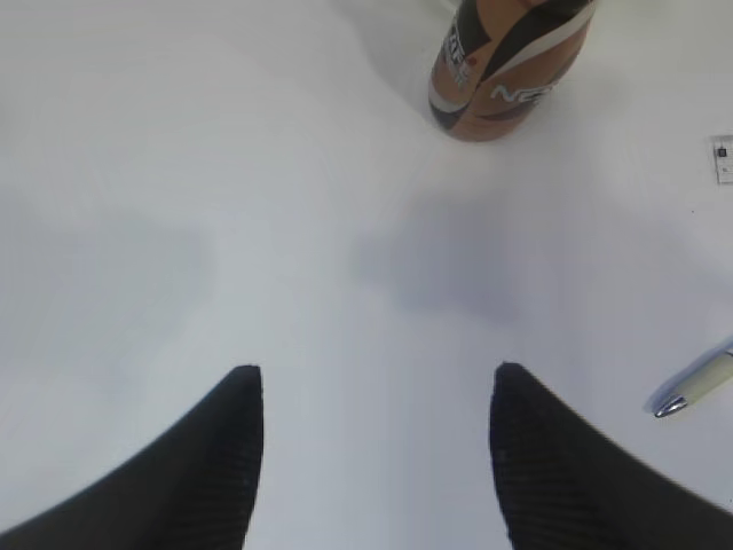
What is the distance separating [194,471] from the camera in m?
0.079

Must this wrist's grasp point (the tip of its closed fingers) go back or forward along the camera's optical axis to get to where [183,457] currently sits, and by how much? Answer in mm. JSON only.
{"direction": "back", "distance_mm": 38}

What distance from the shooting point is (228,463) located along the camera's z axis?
0.095 metres

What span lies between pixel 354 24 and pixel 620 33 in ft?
0.536

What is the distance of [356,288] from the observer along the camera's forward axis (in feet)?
0.988

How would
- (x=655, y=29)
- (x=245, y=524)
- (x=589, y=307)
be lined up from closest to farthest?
1. (x=245, y=524)
2. (x=589, y=307)
3. (x=655, y=29)

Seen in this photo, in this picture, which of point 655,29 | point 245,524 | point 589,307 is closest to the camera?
point 245,524

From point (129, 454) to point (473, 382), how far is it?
175 mm

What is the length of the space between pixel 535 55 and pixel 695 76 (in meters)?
0.175

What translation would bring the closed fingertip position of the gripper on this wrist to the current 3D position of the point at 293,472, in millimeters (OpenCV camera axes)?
(-39, 75, 160)

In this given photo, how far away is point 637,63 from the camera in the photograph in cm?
34.6

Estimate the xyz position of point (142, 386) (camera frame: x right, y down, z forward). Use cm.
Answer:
(-11.1, 6.4, 28.1)

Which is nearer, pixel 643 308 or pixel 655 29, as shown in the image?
pixel 643 308

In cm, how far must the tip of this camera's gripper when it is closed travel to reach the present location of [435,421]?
18.3

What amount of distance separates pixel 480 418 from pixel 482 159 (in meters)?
0.143

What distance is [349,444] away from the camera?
11.27 inches

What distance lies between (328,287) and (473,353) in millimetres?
85

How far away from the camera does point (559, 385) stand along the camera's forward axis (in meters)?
0.303

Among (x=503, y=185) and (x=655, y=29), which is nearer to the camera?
(x=503, y=185)

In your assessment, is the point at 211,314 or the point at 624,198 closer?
the point at 211,314

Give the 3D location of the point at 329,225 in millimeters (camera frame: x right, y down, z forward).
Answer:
(-21, -17, 306)

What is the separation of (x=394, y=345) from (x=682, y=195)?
192 mm

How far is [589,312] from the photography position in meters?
0.313

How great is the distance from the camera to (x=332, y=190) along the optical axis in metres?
0.310

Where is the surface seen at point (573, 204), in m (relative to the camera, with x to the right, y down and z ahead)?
(0.118, -0.030, 0.324)

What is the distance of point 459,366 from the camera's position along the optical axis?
11.79 inches

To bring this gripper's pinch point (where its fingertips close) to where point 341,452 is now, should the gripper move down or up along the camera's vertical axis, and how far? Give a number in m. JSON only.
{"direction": "down", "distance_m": 0.067}
